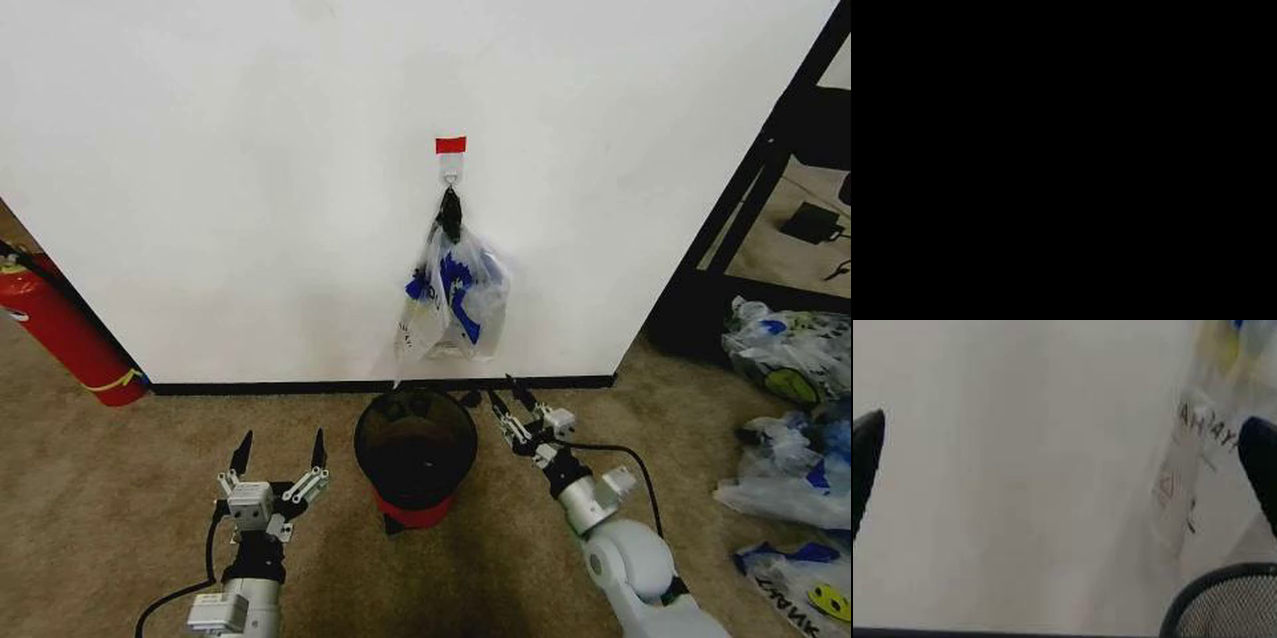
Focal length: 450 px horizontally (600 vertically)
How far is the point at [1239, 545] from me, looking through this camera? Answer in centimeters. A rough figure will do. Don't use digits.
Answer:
fifty-eight centimetres
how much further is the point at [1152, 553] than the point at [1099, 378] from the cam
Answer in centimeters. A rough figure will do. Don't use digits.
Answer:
nine centimetres
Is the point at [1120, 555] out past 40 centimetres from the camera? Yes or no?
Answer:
yes
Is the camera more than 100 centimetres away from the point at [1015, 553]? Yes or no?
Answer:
no
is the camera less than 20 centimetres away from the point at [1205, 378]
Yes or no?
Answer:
no
